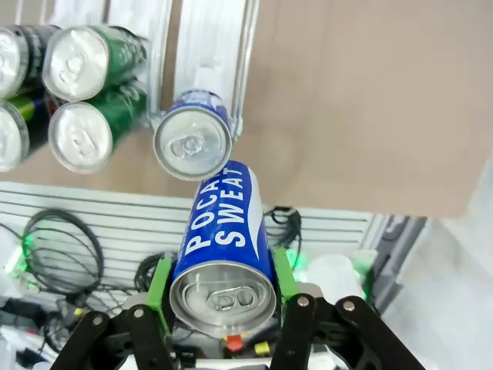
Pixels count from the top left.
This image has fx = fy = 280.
Checking: how far is the blue Pocari Sweat can @ 222,231 from my camera right now? 0.129 metres
Would the blue Pocari Sweat can @ 222,231 make it through a 0.09 metres-wide passage? Yes or no? yes
